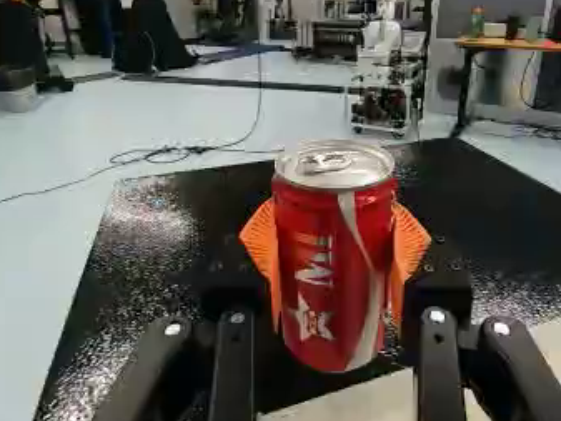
checking depth order, the upright red can @ (x=333, y=262) or the surface at (x=152, y=5) nearer the camera?
Answer: upright red can @ (x=333, y=262)
Who's closer to the camera, the surface at (x=119, y=215) or the surface at (x=165, y=255)?
Answer: surface at (x=165, y=255)
Camera-to-surface at (x=217, y=69) range (m)? A rough figure will do. Digits only.
Answer: 5.5
I'm checking: the surface at (x=322, y=275) further than 0.4 metres from the camera?
Answer: no
ok so the surface at (x=511, y=85) and the surface at (x=172, y=64), which one is further away from the camera in this shot
Answer: surface at (x=172, y=64)
